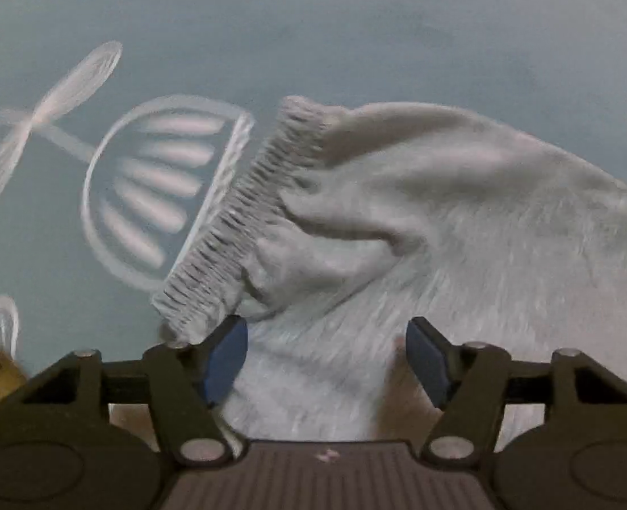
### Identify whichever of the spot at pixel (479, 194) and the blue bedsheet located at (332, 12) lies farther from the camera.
the blue bedsheet located at (332, 12)

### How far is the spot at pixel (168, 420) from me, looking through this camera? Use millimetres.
72 mm

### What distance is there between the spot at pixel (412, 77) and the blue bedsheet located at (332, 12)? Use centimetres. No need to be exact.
7 cm

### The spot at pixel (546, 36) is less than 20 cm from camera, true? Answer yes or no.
no

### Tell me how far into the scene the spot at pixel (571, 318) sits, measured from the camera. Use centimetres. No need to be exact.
18 cm

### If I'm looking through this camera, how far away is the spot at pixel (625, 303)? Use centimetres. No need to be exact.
18 cm

